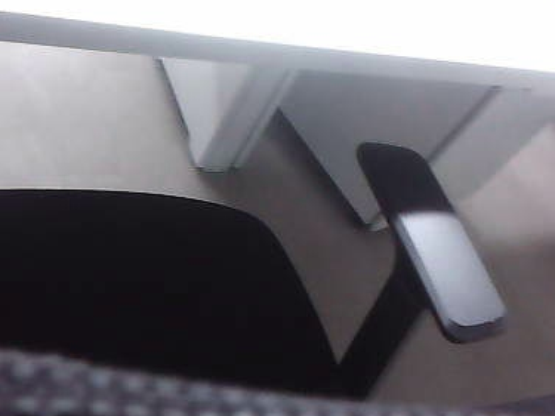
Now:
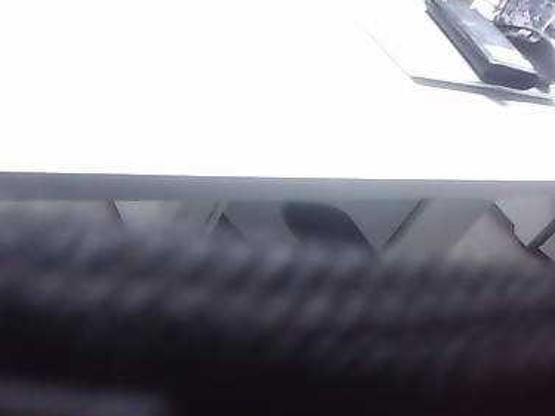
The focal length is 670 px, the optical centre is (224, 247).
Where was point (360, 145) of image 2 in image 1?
[396, 25]
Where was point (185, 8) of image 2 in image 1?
out of view
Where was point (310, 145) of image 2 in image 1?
[345, 21]
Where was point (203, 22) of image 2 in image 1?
out of view
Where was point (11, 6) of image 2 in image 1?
out of view
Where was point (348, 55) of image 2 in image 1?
out of view
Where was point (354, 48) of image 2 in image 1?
out of view
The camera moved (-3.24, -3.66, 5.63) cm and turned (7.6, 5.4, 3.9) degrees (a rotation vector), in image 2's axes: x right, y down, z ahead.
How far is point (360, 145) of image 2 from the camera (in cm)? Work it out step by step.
Same point in image 1: (396, 25)
Lens distortion: small
Corrected for the turn = (396, 25) rotated by (-7.6, -5.4, -3.9) degrees = (314, 115)
Parallax in x = 314 - 360 = -46 px
Pixels from centre = 314 - 224 = 90 px
Depth = (focal length × move right - pixels from centre × move ahead) / parallax = (670 × (-3.24) - 90 × 5.63) / (-46) = (-2170.8 - 506.7) / (-46) = -2677.5 / (-46) = 58.2 cm
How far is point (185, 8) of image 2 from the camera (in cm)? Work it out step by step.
Same point in image 1: out of view, so can't triangulate
Depth ≈ 64.4 cm
